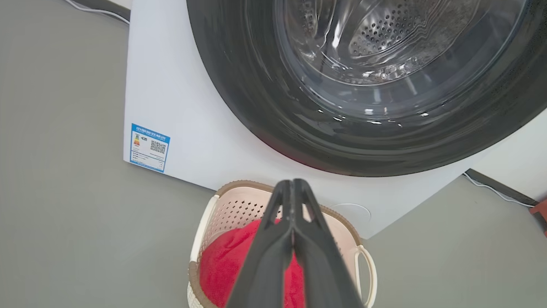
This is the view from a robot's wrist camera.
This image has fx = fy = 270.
Query: Compared with the spot at pixel (129, 304), is the spot at pixel (455, 304) farther from the camera? Yes or no?
Result: yes
Query: Compared with the spot at pixel (441, 46), is the spot at pixel (516, 229) farther from the camera? Yes or no?
Result: yes
Query: Compared with the spot at pixel (74, 22), is the spot at pixel (204, 89) farther from the camera? Yes or no?
Result: no
Query: How far away does the spot at pixel (62, 242) sit from the point where this was shot? Give it in centimeters.
Result: approx. 45.7 cm
Query: Distance from the spot at pixel (441, 46) to the spot at pixel (516, 229)? Give it in centimeters.
Result: approx. 105.8 cm
Query: Estimate the distance that separates the spot at pixel (455, 304) and the spot at pixel (62, 242). Give it in centimeters.
Result: approx. 88.8 cm
